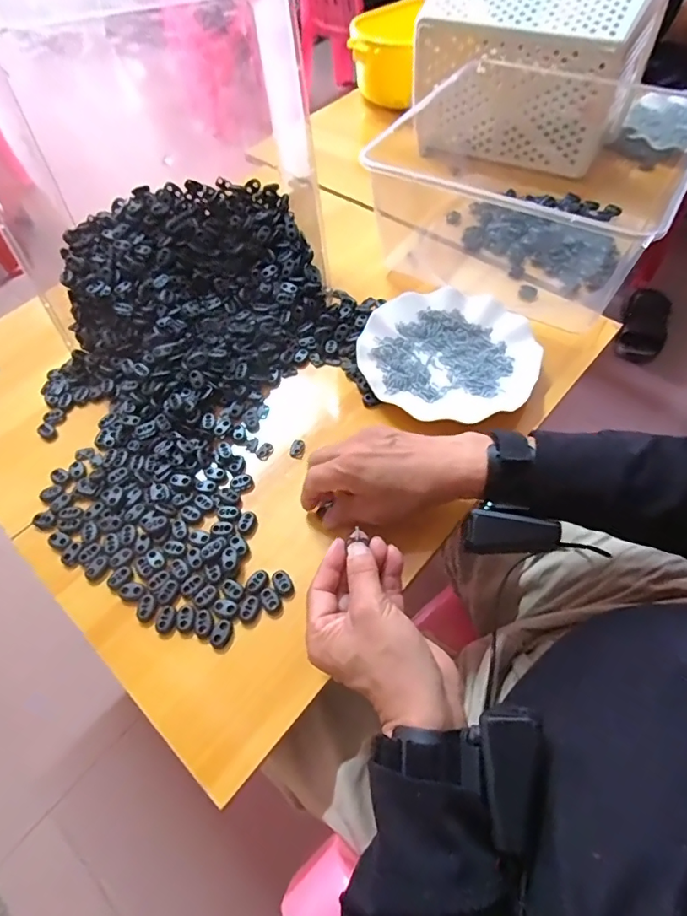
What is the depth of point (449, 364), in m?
0.507
